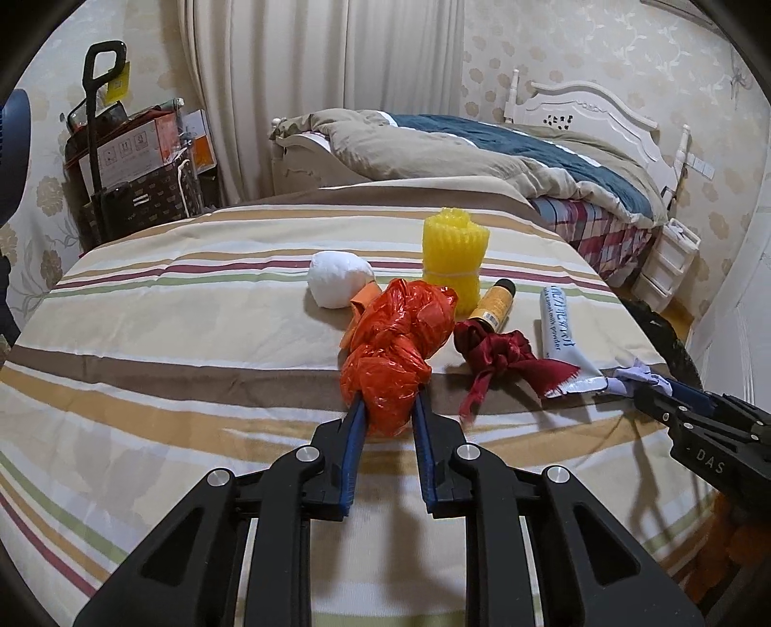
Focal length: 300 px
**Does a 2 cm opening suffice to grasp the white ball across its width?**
No.

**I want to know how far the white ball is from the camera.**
19.6 cm.

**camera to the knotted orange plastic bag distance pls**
12.6 cm.

